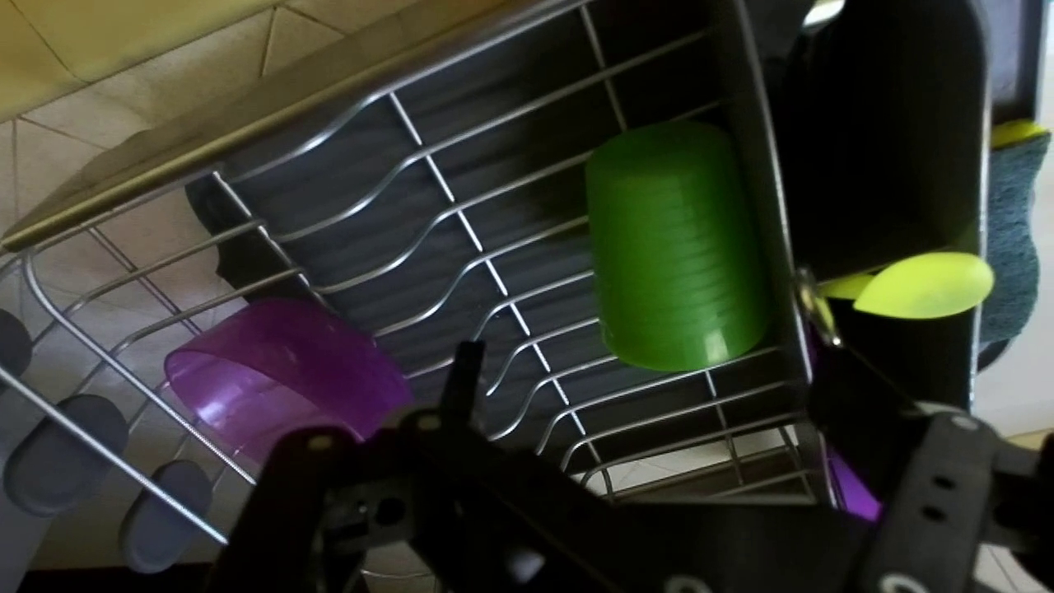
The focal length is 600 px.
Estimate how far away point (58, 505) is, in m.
0.280
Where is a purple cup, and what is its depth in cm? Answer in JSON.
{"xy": [285, 370], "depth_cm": 25.0}
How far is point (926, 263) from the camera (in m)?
0.182
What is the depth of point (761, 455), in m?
0.407
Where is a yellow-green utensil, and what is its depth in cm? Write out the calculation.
Position in the image: (927, 285)
Endpoints: (902, 260), (914, 319)
Apparent size = sqrt((914 - 902)^2 + (319 - 260)^2) = 60 px
Real size: about 1.8 cm
Depth = focal length * real size / apparent size = 600 * 1.8 / 60 = 18.0 cm
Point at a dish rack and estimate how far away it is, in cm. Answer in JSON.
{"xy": [540, 354], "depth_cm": 34.7}
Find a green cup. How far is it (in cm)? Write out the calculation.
Position in the image: (674, 247)
Endpoints: (656, 124), (695, 370)
Apparent size = sqrt((695 - 656)^2 + (370 - 124)^2) = 249 px
Real size: about 10.1 cm
Depth = focal length * real size / apparent size = 600 * 10.1 / 249 = 24.3 cm
